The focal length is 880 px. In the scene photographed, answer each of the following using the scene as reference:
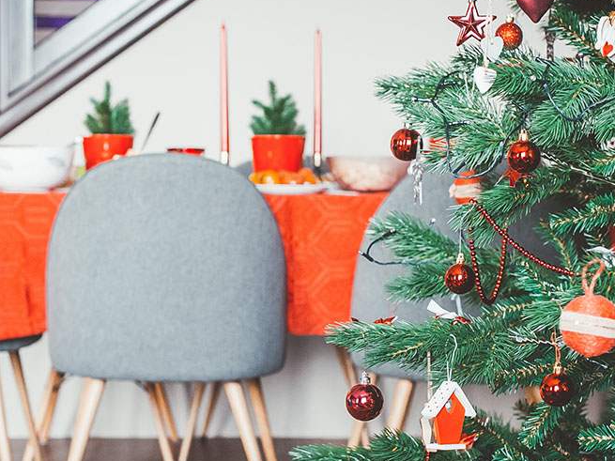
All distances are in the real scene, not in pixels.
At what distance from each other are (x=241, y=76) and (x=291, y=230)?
1.01 meters

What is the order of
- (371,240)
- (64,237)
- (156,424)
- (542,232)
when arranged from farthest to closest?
(156,424), (64,237), (371,240), (542,232)

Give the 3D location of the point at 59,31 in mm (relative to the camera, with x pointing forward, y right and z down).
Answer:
(2609, -729, -585)

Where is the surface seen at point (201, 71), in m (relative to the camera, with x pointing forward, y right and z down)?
(2.59, -0.31, -0.46)

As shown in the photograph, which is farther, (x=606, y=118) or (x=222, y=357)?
(x=222, y=357)

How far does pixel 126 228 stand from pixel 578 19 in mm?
814

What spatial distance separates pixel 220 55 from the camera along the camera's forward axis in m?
2.59

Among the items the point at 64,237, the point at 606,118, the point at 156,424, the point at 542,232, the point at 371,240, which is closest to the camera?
the point at 606,118

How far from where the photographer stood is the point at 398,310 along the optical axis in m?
1.52

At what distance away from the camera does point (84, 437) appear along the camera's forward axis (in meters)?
1.58

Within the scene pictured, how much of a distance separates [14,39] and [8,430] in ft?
3.74

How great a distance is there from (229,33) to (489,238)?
67.0 inches

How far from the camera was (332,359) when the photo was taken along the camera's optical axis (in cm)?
260

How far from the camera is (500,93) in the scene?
38.5 inches

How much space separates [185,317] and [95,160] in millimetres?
551

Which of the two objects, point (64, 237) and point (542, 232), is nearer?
point (542, 232)

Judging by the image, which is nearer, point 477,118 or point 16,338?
point 477,118

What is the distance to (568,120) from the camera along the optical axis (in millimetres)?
896

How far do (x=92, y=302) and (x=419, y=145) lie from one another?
0.71m

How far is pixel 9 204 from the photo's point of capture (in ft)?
5.59

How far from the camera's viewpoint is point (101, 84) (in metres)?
2.60

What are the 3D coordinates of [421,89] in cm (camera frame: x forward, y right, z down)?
(102, 13, -16)

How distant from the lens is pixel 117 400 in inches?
102
